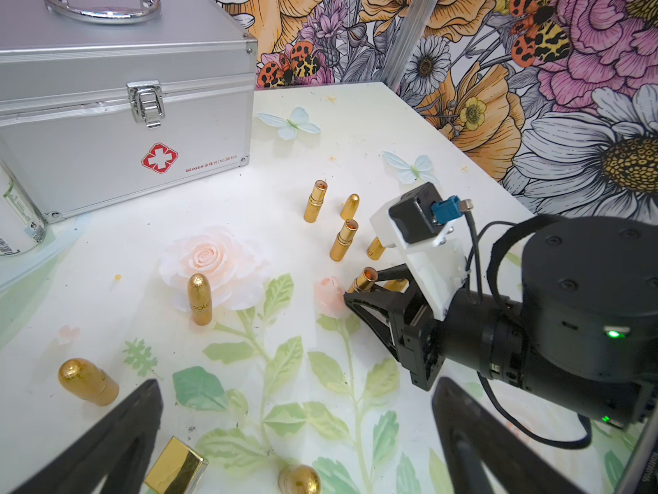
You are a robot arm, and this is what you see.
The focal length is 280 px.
Prompt: What is the distance between the camera and the capped lipstick @ 199,300? A rough figure will do.
Response: approx. 23 centimeters

Prompt: Find which of the point at 114,196 and the point at 481,61 lies farther from the camera.
Response: the point at 481,61

Prompt: Camera distance of the point at 503,455? A rough figure will do.
Response: approx. 7 centimeters

